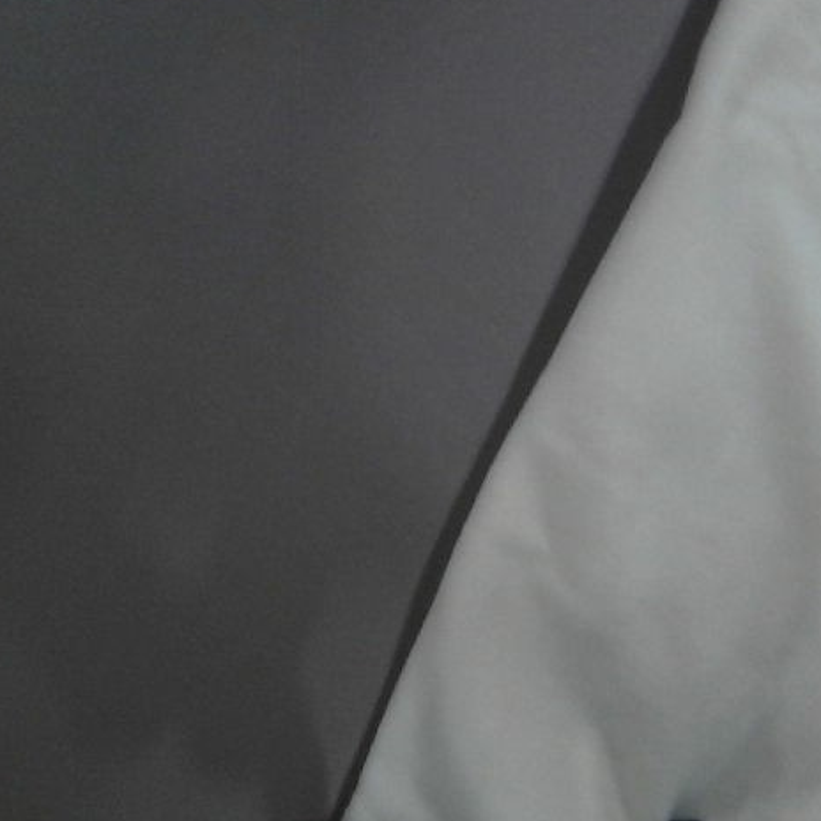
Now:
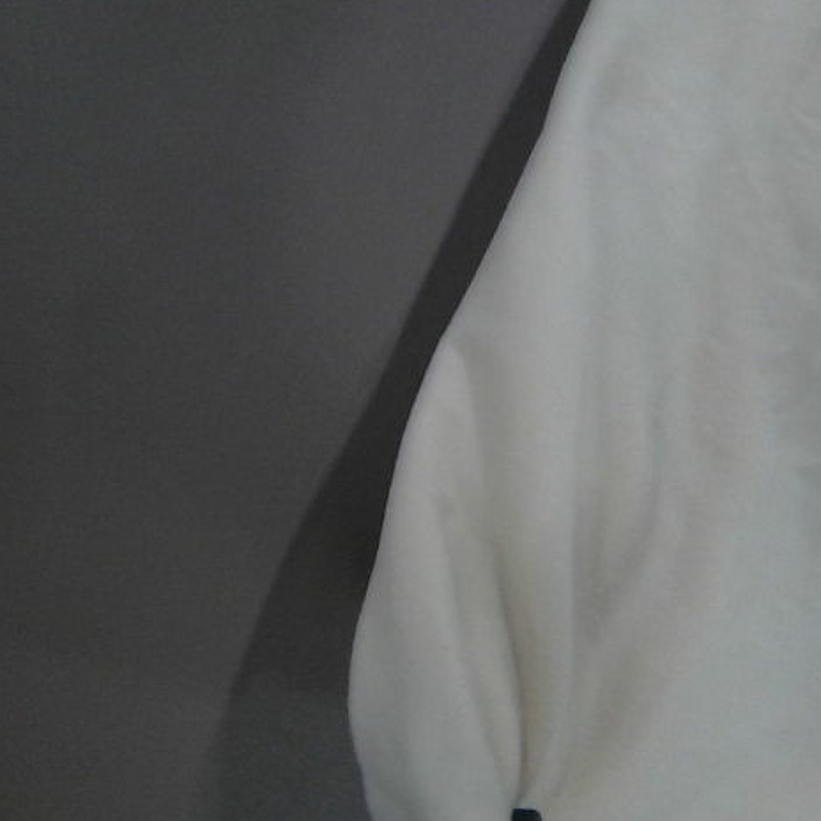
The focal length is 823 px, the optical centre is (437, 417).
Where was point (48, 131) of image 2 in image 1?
[61, 145]
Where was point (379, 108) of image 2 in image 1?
[466, 102]
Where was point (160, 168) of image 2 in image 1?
[198, 186]
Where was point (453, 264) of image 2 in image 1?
[566, 292]
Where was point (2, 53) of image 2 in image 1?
[3, 52]
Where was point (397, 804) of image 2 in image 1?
out of view
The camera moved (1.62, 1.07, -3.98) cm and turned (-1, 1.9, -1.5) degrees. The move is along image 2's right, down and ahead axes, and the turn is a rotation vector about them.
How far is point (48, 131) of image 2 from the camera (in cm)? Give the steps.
In image 1: (61, 145)
Lens distortion: small
Without the rotation = (61, 145) rotated by (1, -1.9, 1.5) degrees = (33, 114)
Disparity in y = 114 − 131 = -17 px
Pixels from centre = 114 − 417 = -303 px
Depth = (focal length × move down − pixels from centre × move ahead) / disparity = (823 × 1.07 − (-303) × (-3.98)) / (-17) = (880.61 − 1205.94) / (-17) = -325.33 / (-17) = 19.1 cm
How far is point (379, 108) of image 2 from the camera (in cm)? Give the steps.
In image 1: (466, 102)
Lens distortion: small
Without the rotation = (466, 102) rotated by (1, -1.9, 1.5) degrees = (447, 86)
Disparity in x = 447 − 379 = 68 px
Pixels from centre = 447 − 437 = 10 px
Depth = (focal length × move right − pixels from centre × move ahead) / disparity = (823 × 1.62 − 10 × (-3.98)) / 68 = (1333.26 − (-39.8)) / 68 = 1373.06 / 68 = 20.2 cm
